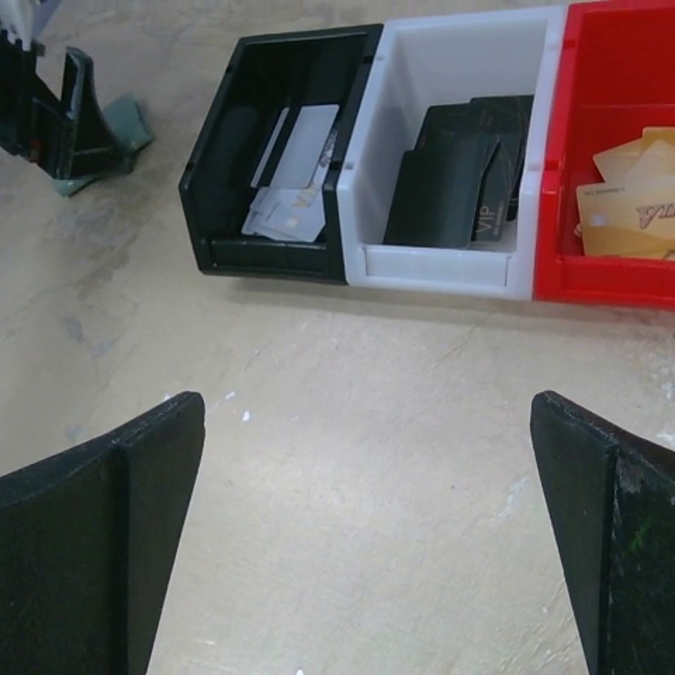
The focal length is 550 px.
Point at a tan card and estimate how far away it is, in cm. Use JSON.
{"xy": [668, 211], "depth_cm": 34.3}
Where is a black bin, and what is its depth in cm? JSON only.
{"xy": [291, 71], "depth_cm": 43.4}
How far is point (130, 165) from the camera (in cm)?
51.9
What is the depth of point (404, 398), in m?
0.36
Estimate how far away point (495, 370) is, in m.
0.35
